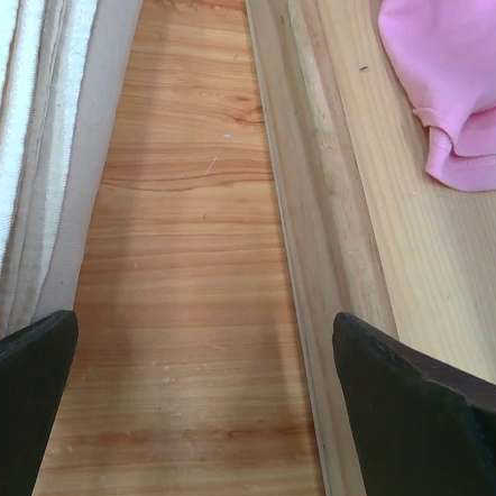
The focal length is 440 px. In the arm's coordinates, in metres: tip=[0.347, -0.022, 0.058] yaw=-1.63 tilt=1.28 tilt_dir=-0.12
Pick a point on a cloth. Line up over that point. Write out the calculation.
Cloth: at (465, 56)
Spot straight below the gripper: (183, 352)
Offset right in the picture ≈ 0.160 m
Offset up in the picture ≈ 0.181 m
Picture right, in the arm's axes = (cos(yaw), sin(yaw)) = (cos(-1.63), sin(-1.63)) = (-0.059, -0.998)
Picture up, in the arm's axes = (-sin(yaw), cos(yaw)) = (0.998, -0.059)
Move = offset right * picture right + offset up * picture up = 0.160 * (-0.059, -0.998) + 0.181 * (0.998, -0.059) = (0.171, -0.170) m
Target = tip + move = (0.347, -0.022) + (0.171, -0.170) = (0.518, -0.192) m
Length of the move = sqrt(0.171^2 + (-0.170)^2) = 0.241 m
Already lined up (within 0.02 m)? 0.241 >= 0.02, so no
